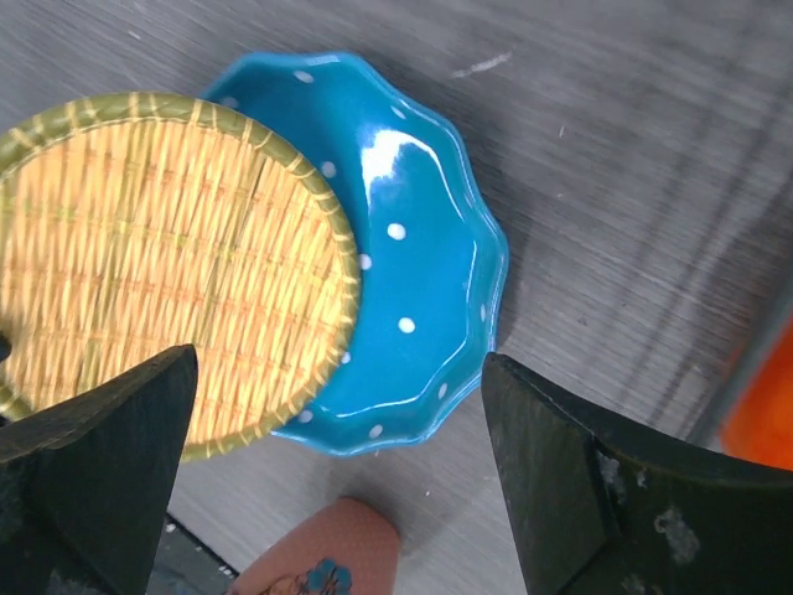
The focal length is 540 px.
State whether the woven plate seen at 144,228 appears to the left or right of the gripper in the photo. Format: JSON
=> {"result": "left"}
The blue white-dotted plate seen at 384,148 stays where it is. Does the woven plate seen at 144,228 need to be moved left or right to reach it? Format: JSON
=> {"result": "right"}
